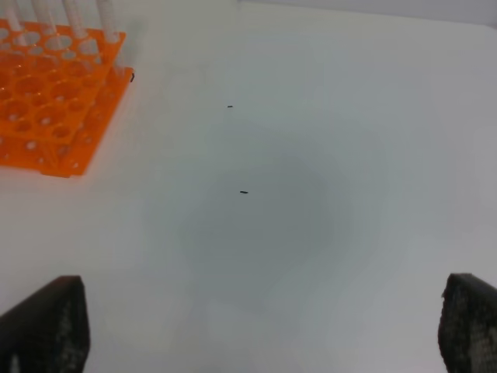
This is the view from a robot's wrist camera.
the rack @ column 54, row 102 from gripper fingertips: 15.0 in
